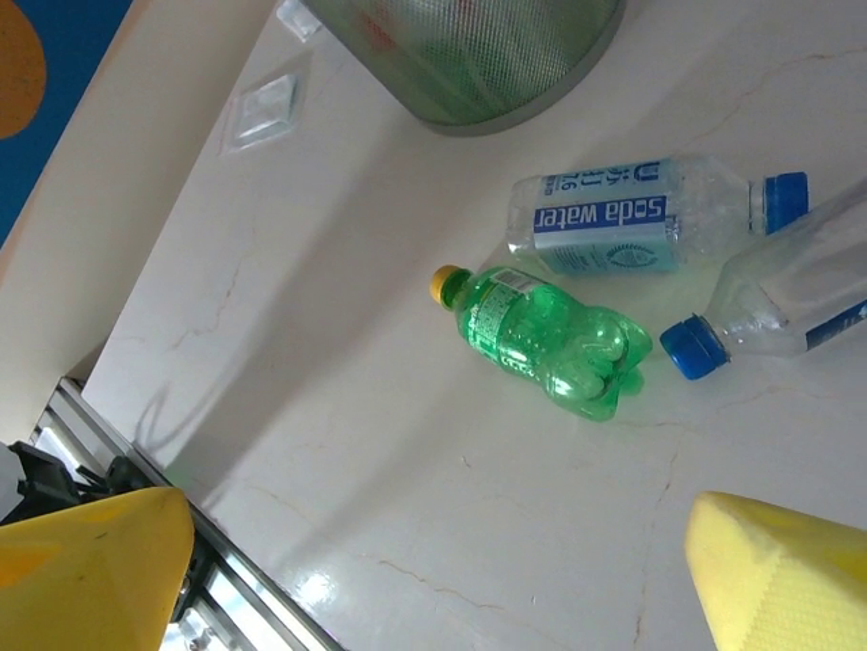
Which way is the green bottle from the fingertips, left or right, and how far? 6.3 centimetres to the right, approximately.
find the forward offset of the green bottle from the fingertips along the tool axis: That'd be 19.6 centimetres.
